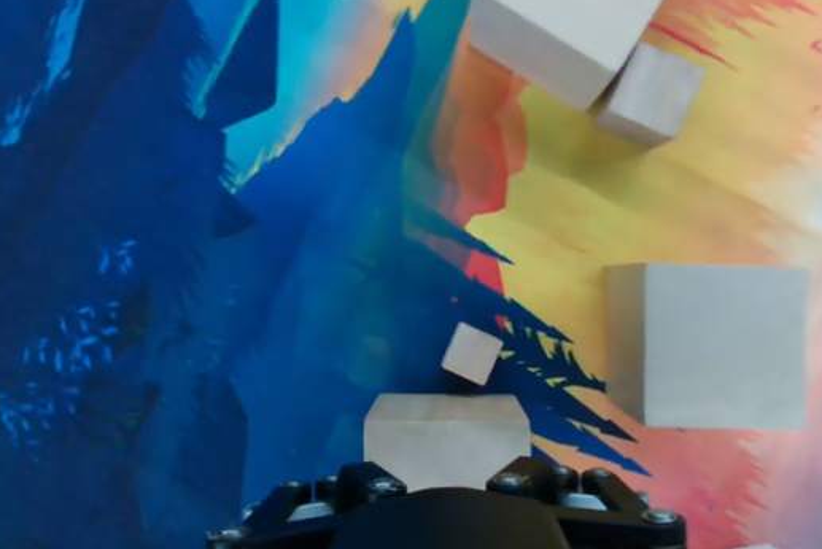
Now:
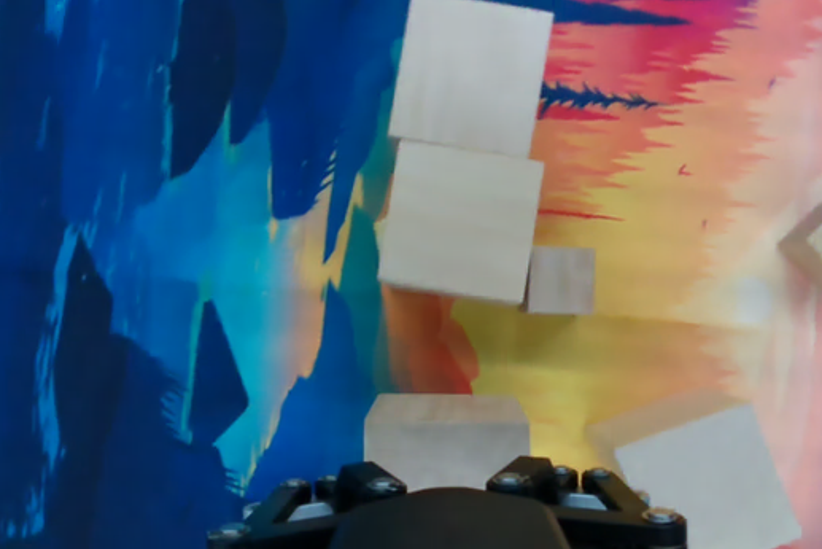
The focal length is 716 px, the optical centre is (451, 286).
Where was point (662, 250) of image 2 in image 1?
[762, 118]
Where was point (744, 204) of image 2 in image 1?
out of view
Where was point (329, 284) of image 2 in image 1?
[406, 14]
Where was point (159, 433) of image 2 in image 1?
[171, 97]
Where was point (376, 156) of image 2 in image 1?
out of view
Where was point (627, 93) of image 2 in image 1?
out of view
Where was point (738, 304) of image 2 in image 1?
[816, 205]
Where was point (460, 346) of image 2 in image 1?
[515, 133]
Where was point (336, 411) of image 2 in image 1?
[362, 148]
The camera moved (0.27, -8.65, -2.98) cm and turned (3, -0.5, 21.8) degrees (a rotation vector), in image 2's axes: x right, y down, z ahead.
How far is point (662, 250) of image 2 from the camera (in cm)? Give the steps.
Same point in image 1: (762, 118)
Lens distortion: small
With the camera's turn undone = (762, 118) rotated by (-3, 0.5, -21.8) degrees = (688, 53)
Disparity in y = 53 - 250 = -197 px
Pixels from centre = 53 - 286 = -233 px
Depth = (focal length * move down - pixels from centre * move ahead) / disparity = (716 * (-8.65) - (-233) * (-2.98)) / (-197) = (-6193.4 - 694.34) / (-197) = -6887.74 / (-197) = 35.0 cm
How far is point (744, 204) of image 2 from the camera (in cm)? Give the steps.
Same point in image 1: out of view, so can't triangulate
Depth by eye ~ 35.4 cm
